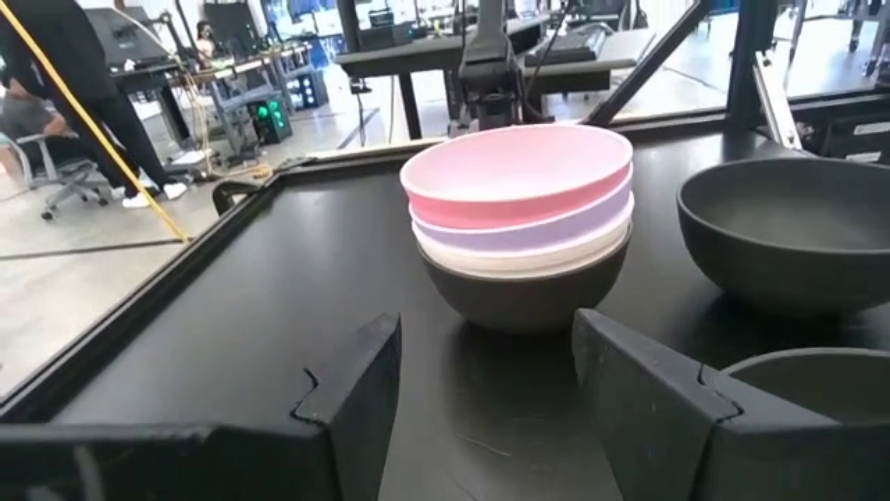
**Question:** Between the pink bowl at (518,170) and the black bowl at (522,295), which sits closer to the robot's fingertips?
**Answer:** the black bowl

**Question:** Which way — left or right — should the gripper slide to avoid the lavender bowl at (536,226)?
**Answer:** left

**Question:** Without moving the white bowl at (522,258), would the gripper need to be moved left to get in line with it?
**Answer:** no

**Question:** Tell me whether the lavender bowl at (536,226) has to head closer to the camera or farther from the camera to reach the pink bowl at (518,170).
**Answer:** farther

